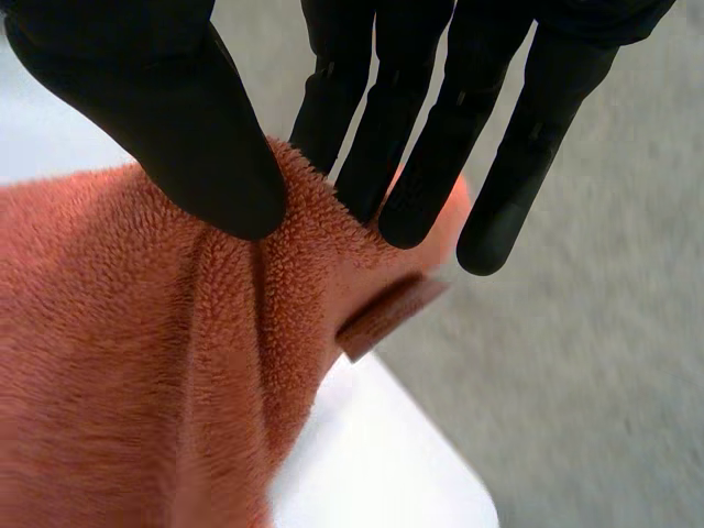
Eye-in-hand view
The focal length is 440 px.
### Depth to the spot at (573, 311), please. (in cm) Roughly is fine.
51 centimetres

### Depth to the spot at (691, 402), please. (in cm) Roughly is fine.
47 centimetres

### Depth to the spot at (703, 168), please. (in cm) Roughly is fine.
41 centimetres

